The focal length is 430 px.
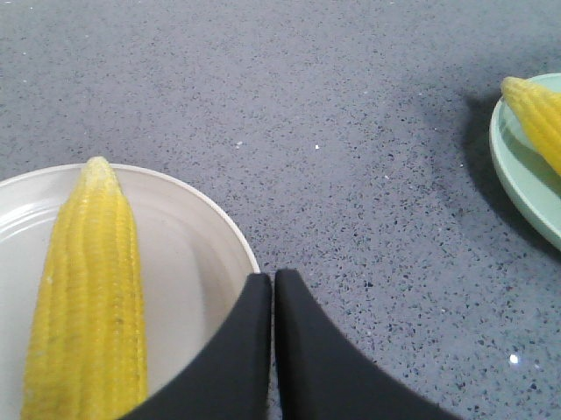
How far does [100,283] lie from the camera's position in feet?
0.65

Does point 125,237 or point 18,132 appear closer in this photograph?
point 125,237

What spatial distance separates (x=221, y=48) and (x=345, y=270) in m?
0.23

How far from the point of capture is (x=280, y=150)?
0.31 m

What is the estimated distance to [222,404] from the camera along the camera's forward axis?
0.201ft

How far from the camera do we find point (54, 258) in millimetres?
207

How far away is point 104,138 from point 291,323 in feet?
0.86

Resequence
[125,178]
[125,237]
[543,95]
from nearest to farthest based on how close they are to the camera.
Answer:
[125,237] → [125,178] → [543,95]

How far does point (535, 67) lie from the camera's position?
15.52 inches

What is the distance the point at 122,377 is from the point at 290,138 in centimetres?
19.8

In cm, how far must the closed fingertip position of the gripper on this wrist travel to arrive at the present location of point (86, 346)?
10.4

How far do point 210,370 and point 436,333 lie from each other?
0.659 ft

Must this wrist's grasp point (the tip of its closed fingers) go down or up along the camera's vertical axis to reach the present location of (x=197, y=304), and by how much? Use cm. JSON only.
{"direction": "down", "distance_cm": 3.2}

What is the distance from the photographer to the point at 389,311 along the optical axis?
244mm

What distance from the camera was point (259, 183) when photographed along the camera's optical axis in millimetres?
295

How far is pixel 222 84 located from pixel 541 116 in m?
0.23

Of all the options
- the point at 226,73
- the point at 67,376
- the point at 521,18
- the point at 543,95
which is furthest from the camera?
the point at 521,18

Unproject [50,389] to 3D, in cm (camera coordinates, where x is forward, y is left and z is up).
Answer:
(17.0, 8.6, -7.9)

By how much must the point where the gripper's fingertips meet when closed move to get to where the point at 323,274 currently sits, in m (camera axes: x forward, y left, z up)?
(0.136, -0.031, -0.020)

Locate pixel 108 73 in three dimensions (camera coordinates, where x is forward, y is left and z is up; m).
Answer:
(0.353, 0.132, 0.094)

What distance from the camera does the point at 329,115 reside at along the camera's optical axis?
0.34m

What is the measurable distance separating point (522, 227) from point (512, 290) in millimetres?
49

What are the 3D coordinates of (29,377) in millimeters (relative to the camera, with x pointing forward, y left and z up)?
(177, 98, -77)

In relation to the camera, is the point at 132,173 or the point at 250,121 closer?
the point at 132,173

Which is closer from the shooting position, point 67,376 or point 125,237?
point 67,376

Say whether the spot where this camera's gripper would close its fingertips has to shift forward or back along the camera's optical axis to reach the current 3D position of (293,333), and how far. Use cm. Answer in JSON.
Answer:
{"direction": "back", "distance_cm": 3.6}

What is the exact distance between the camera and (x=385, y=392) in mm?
65
